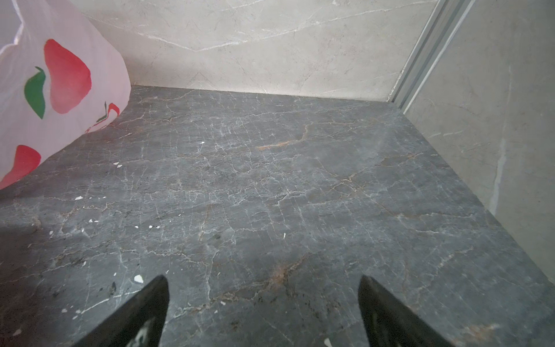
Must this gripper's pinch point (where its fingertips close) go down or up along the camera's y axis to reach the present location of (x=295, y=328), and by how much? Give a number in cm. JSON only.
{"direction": "down", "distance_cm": 6.3}

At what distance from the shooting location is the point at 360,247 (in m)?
0.20

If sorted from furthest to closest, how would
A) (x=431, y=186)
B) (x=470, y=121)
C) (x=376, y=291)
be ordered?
(x=470, y=121)
(x=431, y=186)
(x=376, y=291)

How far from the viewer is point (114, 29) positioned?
358 millimetres

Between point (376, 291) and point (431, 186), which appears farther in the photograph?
point (431, 186)

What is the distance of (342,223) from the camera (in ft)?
0.71

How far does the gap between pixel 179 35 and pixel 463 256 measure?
0.52 meters

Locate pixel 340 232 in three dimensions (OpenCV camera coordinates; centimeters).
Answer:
(8.1, 6.0, 20.9)

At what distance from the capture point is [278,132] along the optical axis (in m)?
0.32

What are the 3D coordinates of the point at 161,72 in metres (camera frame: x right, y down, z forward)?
(-0.218, -0.198, 0.409)

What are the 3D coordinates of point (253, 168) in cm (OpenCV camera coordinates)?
(-1.7, -0.6, 26.3)

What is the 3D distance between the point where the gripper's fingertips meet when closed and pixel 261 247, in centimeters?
10.0

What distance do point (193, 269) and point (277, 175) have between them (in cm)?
13.9

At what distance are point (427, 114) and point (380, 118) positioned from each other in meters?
0.11

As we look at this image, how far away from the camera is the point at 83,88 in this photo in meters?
0.19

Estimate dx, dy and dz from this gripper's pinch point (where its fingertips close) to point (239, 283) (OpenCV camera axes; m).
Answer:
(-0.021, 0.040, 0.076)

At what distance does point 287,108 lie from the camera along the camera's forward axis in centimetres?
37.3

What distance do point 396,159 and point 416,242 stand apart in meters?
0.13

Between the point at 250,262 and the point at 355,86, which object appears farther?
the point at 355,86

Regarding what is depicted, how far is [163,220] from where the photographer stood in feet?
0.67

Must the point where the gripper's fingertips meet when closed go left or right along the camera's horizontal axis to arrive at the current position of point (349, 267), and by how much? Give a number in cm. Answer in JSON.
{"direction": "right", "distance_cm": 8.2}

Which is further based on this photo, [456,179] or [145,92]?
[145,92]

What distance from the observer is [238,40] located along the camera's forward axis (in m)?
0.37

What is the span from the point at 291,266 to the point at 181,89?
0.37 m

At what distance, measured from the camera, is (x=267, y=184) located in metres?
0.25

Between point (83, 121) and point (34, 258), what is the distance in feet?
0.43

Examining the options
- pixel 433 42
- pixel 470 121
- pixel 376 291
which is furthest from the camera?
pixel 433 42
